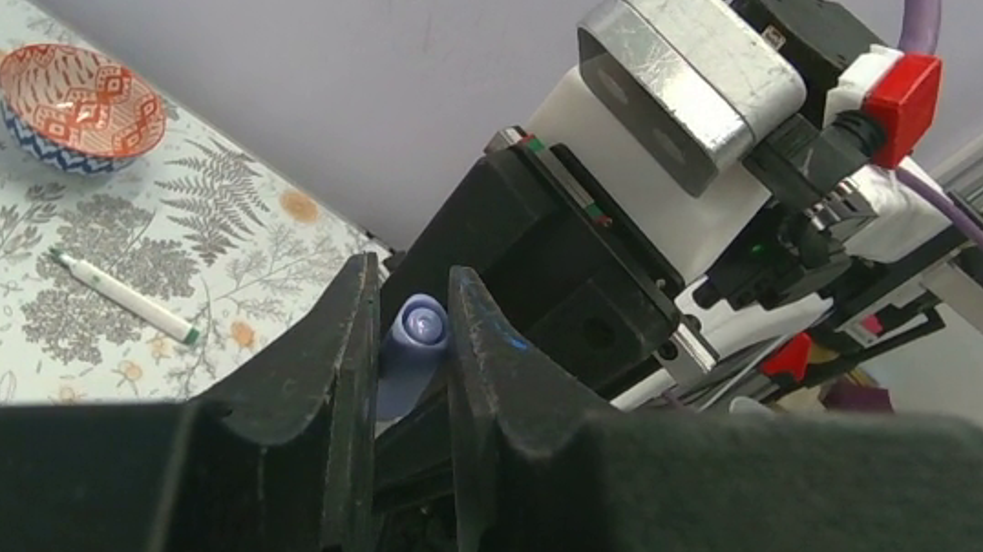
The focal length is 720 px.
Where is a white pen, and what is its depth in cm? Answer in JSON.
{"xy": [92, 276], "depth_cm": 46.1}
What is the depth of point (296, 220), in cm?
63.1
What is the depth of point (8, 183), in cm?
47.1
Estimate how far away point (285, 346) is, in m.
0.098
